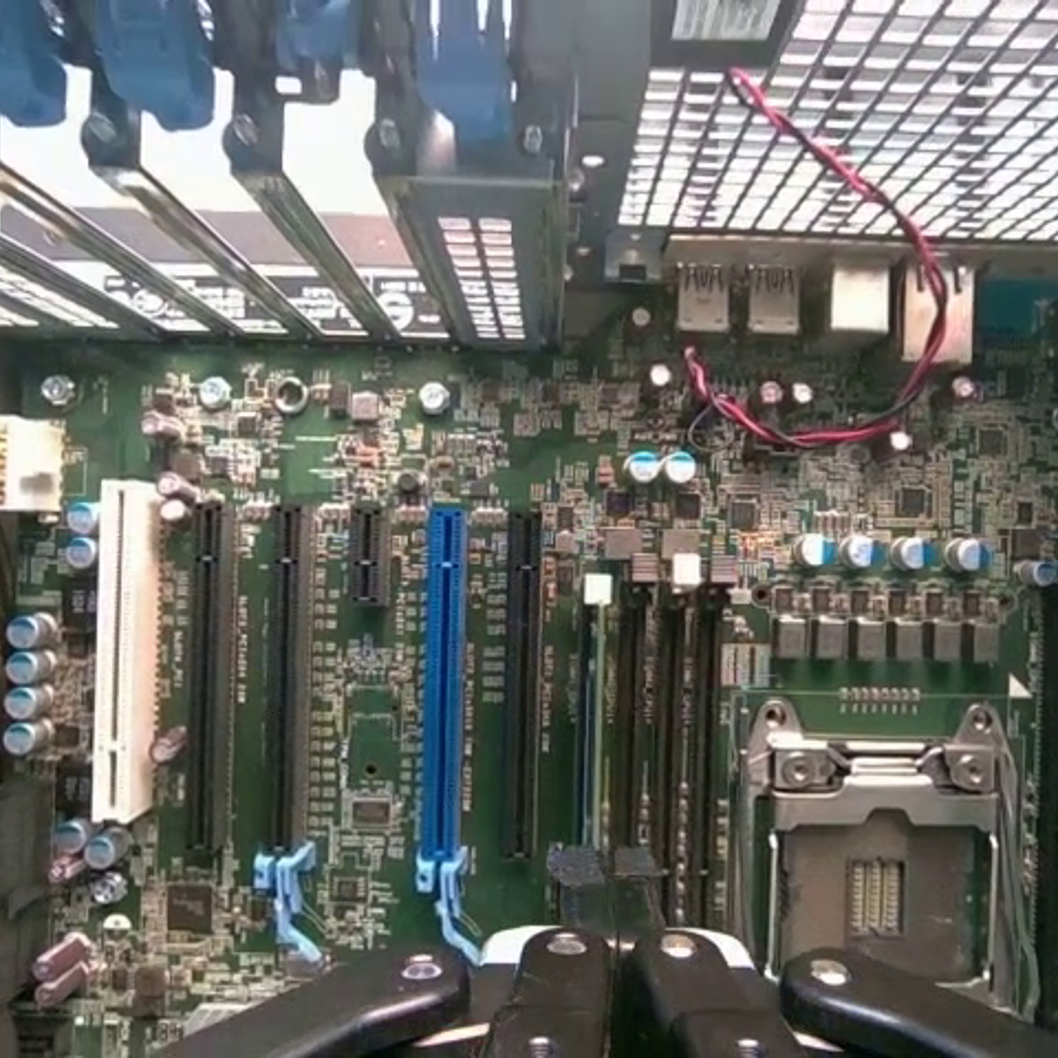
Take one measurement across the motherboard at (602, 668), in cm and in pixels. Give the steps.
Physical size: about 27.1 cm
Edge pixels: (23, 695), (1042, 648)
Size in the image = sqrt((1042 - 23)^2 + (695 - 648)^2) = 1020 px
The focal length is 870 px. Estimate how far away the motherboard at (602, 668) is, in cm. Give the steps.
Depth = focal length * physical size / size in the image = 870 * 27.1 / 1020 = 23.1 cm
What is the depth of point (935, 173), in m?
0.164
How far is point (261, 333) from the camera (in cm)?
22.7
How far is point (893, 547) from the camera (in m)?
0.231
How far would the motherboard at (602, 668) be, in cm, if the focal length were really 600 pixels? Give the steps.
Depth = focal length * physical size / size in the image = 600 * 27.1 / 1020 = 15.9 cm
